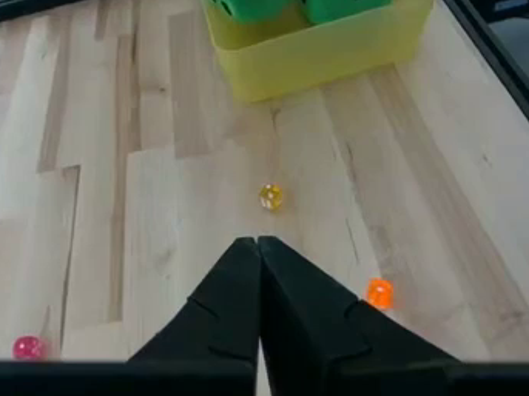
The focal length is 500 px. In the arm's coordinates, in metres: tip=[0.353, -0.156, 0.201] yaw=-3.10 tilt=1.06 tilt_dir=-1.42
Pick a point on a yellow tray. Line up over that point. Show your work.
Yellow tray: pixel (333, 48)
Going straight down, the gripper lands: below the picture
Gap right in the picture ≈ 0.057 m
Gap up in the picture ≈ 0.286 m
Picture right, in the arm's axes = (cos(yaw), sin(yaw)) = (cos(-3.10), sin(-3.10)) = (-0.999, -0.042)
Picture up, in the arm's axes = (-sin(yaw), cos(yaw)) = (0.042, -0.999)
Move = gap right × picture right + gap up × picture up = 0.057 × (-0.999, -0.042) + 0.286 × (0.042, -0.999) = (-0.045, -0.288) m
Goal = tip + move = (0.353, -0.156) + (-0.045, -0.288) = (0.308, -0.444) m
Distance to move = √((-0.045)² + (-0.288)²) = 0.291 m
Lined up already (within 0.02 m)? 0.291 ≥ 0.02, so no
